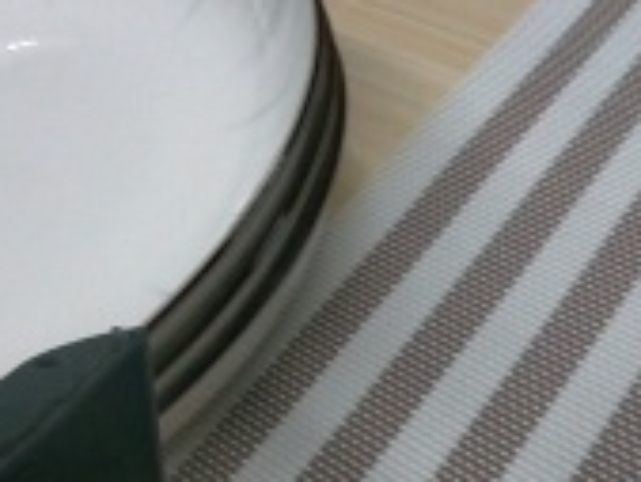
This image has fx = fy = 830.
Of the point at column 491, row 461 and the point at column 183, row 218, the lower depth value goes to the point at column 491, row 461.
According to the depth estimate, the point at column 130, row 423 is eight centimetres from the camera.
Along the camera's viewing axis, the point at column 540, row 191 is nineteen centimetres out.
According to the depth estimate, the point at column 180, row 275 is nineteen centimetres from the camera.
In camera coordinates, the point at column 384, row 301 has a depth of eighteen centimetres.
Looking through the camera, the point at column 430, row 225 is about nineteen centimetres away.
